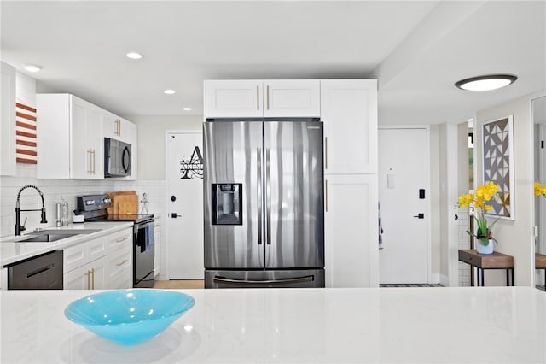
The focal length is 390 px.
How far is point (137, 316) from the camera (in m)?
1.109
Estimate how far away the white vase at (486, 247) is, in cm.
380.5
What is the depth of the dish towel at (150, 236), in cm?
495.7
